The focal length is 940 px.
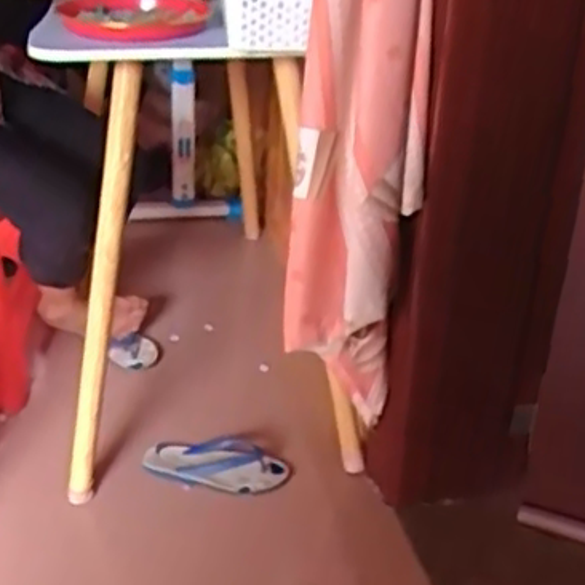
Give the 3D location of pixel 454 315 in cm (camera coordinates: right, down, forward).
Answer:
(28.8, 4.1, 167.0)

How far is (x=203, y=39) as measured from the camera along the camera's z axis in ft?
4.250

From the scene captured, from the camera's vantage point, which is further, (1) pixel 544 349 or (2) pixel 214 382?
(2) pixel 214 382

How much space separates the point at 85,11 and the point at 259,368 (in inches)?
32.80

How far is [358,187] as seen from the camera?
48.46 inches

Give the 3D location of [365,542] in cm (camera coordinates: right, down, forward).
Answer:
(11.4, 39.3, 148.8)

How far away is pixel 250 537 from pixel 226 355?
499 mm

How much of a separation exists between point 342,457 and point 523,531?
0.328m

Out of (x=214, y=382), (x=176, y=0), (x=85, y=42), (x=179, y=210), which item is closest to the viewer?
(x=85, y=42)

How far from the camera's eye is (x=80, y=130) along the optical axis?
1555mm

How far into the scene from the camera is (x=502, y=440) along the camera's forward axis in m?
1.578

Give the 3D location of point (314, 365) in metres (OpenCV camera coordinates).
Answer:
(0.043, 0.144, 1.863)

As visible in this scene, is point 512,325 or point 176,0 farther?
point 512,325

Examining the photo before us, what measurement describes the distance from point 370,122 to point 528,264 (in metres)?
0.442

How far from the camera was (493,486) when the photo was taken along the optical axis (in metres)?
1.588

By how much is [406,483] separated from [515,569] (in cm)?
25.8

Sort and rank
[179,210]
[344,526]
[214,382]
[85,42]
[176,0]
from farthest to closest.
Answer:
[179,210]
[214,382]
[344,526]
[176,0]
[85,42]

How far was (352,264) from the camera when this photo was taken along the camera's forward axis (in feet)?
4.337

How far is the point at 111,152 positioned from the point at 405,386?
668 millimetres

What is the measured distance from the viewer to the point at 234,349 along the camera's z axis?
1936mm

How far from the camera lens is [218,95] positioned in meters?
2.372

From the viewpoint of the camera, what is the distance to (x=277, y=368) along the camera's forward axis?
6.226 ft

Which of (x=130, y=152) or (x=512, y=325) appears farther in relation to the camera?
(x=512, y=325)
